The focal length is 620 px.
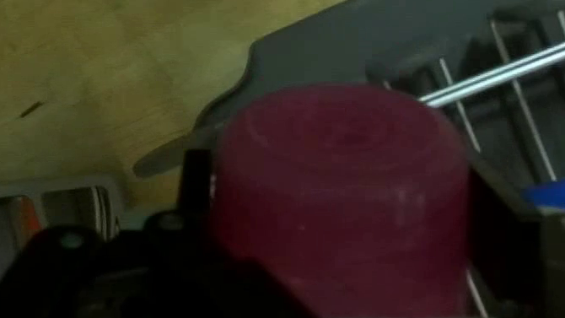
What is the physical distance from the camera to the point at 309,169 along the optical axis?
13.6 cm

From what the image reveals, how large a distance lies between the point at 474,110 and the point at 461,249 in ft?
0.751

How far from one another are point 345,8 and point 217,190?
0.832ft

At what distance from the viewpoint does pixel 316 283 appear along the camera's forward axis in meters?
0.139

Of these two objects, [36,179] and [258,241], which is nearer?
[258,241]

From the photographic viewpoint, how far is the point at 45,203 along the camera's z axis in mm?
432

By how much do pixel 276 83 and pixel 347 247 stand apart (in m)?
0.262

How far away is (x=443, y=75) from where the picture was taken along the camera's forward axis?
37.2cm

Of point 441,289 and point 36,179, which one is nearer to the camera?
point 441,289

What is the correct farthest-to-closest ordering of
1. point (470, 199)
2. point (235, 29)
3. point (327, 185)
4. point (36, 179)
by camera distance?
point (36, 179) → point (235, 29) → point (470, 199) → point (327, 185)

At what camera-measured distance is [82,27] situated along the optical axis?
39.3cm

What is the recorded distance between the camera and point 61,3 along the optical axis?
38.8 centimetres

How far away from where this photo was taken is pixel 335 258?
0.446 feet

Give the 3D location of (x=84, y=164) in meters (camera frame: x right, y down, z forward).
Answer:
(-0.143, 0.004, 0.435)

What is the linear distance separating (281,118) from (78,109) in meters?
0.302

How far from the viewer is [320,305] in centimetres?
14.0

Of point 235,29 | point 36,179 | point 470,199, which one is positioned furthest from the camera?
point 36,179

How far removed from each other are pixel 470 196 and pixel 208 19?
0.266 m

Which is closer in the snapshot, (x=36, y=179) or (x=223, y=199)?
(x=223, y=199)

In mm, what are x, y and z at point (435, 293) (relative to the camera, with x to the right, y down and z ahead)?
(34, 30, 147)

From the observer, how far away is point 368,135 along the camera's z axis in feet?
0.483

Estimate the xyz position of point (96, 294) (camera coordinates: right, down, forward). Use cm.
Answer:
(-3.4, 2.4, 11.0)

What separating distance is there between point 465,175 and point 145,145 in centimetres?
31.0
